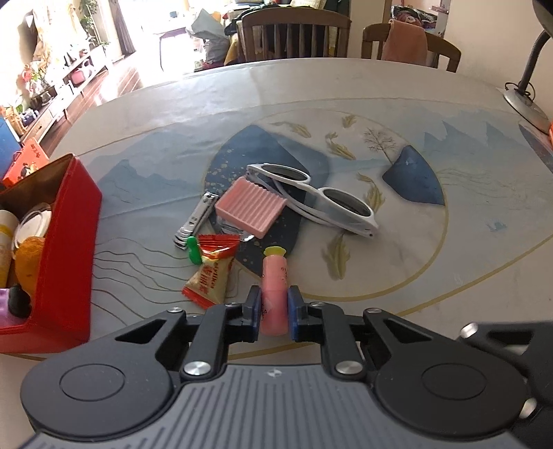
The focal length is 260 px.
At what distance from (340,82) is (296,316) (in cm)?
39.1

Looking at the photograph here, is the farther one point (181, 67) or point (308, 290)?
point (181, 67)

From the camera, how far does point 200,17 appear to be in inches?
63.29

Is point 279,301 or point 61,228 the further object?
point 61,228

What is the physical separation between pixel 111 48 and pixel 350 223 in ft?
15.790

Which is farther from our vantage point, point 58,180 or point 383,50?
point 383,50

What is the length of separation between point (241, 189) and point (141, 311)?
0.125m

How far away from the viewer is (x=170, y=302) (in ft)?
0.588

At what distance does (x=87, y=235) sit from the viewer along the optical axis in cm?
20.0

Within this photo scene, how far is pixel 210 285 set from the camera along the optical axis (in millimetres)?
172

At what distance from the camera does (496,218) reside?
207 mm

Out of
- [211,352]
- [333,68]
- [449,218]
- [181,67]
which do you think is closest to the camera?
[211,352]

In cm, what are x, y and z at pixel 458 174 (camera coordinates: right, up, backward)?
(21.7, 6.6, -24.3)

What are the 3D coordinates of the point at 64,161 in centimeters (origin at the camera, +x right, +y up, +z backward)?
(-22.1, 7.4, -20.0)

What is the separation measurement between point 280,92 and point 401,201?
0.779ft

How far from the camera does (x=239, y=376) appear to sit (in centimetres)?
5.5

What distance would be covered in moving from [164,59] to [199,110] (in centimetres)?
319.7

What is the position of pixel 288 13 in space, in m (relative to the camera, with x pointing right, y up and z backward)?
(0.060, 0.891, -0.785)

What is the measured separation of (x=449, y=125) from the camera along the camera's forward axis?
0.989 ft

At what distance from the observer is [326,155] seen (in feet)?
0.850

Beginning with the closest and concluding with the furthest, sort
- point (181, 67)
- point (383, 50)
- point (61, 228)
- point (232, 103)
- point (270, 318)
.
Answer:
point (270, 318) < point (61, 228) < point (232, 103) < point (383, 50) < point (181, 67)

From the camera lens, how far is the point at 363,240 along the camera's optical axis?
0.661ft

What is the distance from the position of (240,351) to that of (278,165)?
16.9 cm
